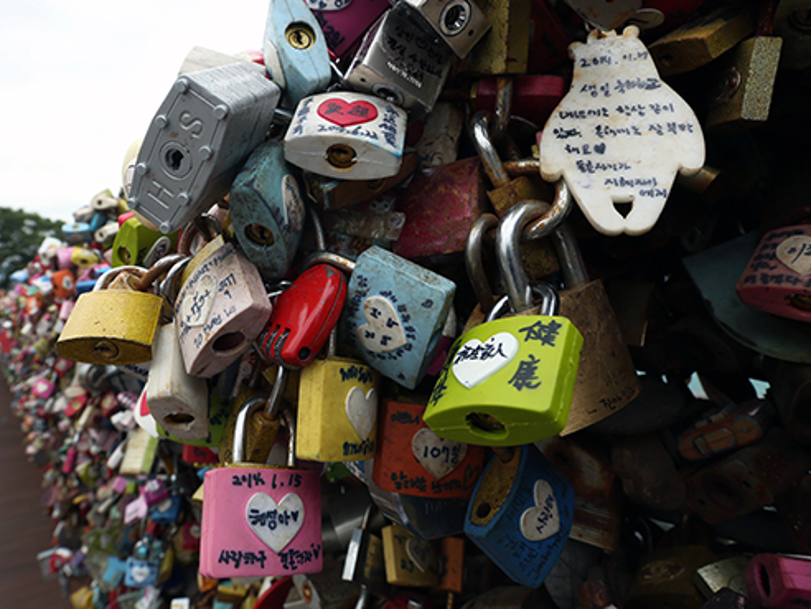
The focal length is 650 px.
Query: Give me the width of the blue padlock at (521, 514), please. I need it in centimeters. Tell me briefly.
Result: 3.7 centimetres or so.
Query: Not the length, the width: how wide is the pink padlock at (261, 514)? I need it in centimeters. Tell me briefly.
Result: My estimate is 4.1 centimetres.
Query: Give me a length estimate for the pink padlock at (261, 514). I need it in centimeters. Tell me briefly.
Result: Estimated 6.3 centimetres.
